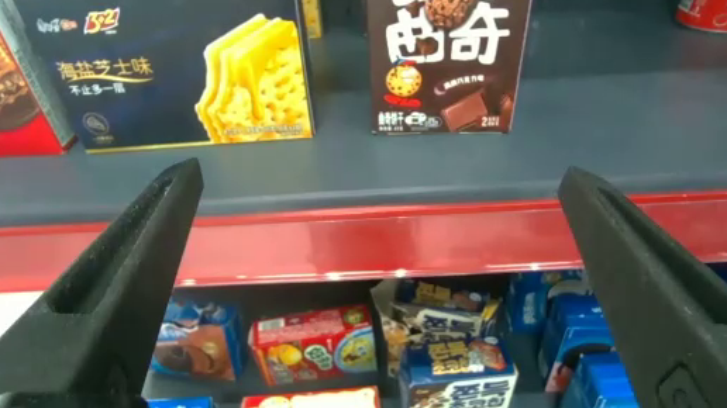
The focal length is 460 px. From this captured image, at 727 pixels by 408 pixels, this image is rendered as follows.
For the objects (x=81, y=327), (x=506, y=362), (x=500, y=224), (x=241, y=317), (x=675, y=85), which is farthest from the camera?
(x=241, y=317)

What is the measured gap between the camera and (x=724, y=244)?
26.9 cm

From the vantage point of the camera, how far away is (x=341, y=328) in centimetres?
59.6

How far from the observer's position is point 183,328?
23.68 inches

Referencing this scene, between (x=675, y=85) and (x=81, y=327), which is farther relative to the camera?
(x=675, y=85)

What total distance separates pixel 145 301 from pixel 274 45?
0.215 m

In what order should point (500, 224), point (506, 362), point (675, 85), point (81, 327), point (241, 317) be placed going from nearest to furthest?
point (81, 327) → point (500, 224) → point (675, 85) → point (506, 362) → point (241, 317)

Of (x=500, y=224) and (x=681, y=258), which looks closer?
(x=681, y=258)

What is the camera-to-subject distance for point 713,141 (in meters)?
0.294

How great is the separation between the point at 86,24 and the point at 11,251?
14.2 cm

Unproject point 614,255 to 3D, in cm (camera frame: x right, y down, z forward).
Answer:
(5.5, 1.1, 10.2)

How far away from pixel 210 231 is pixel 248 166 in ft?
0.179

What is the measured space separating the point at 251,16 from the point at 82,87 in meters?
0.122

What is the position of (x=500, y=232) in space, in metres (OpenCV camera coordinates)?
(0.077, 0.016, 0.263)

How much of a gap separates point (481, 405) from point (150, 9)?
0.471 metres

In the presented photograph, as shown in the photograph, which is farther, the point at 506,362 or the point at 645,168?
the point at 506,362

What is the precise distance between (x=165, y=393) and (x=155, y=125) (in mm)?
473

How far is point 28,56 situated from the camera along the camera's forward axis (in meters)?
0.283

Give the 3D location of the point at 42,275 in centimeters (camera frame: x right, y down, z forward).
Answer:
(-19.5, 4.3, 27.1)

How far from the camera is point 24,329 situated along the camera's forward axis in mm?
71

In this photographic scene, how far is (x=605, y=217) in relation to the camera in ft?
0.349

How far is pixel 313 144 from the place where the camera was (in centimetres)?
31.2

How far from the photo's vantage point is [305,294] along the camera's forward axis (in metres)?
0.637
